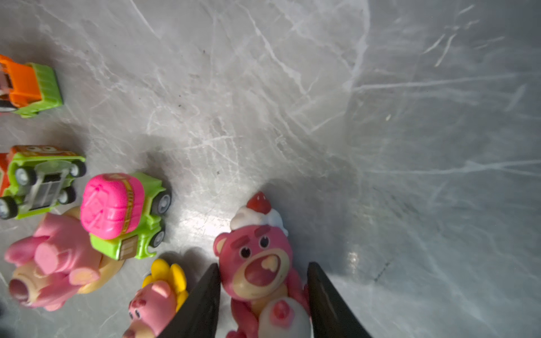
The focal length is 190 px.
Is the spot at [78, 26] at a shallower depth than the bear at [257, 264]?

No

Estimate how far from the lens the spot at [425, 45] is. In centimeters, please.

It's roughly 8.5 cm from the lens.

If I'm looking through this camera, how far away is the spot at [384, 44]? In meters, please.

It's roughly 0.088 m from the lens.

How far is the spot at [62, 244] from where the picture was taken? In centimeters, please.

That's 11.0 cm.

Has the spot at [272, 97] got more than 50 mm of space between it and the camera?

Yes

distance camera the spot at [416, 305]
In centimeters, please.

About 10.1 cm.

